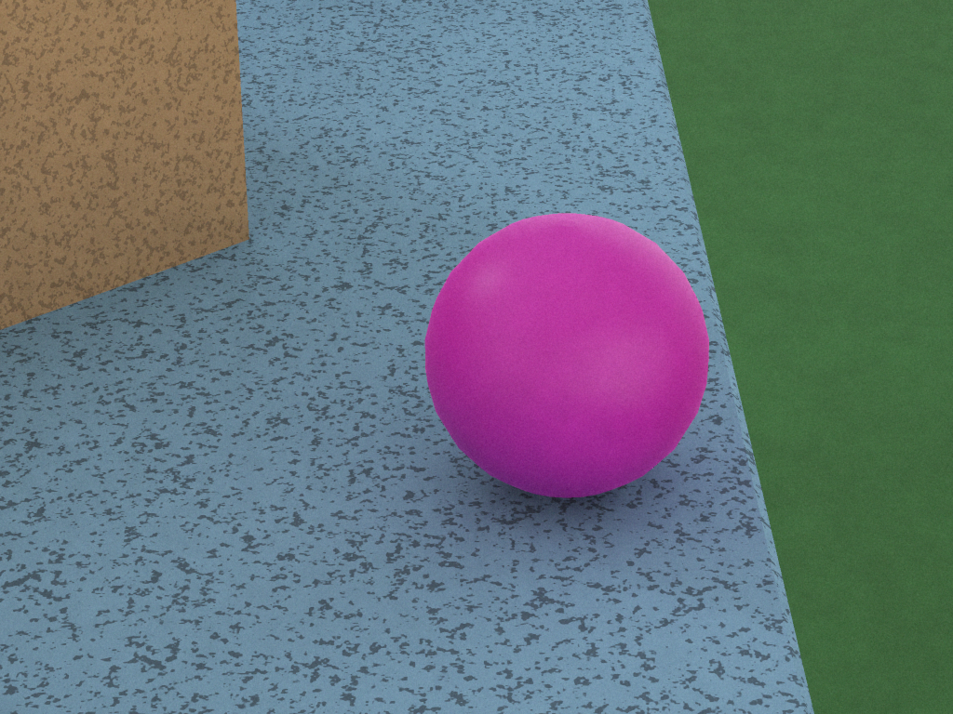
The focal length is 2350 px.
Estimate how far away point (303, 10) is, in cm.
76.7
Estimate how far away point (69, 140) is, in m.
0.546
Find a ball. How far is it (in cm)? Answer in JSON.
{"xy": [567, 355], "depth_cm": 44.1}
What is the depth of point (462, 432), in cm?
45.8
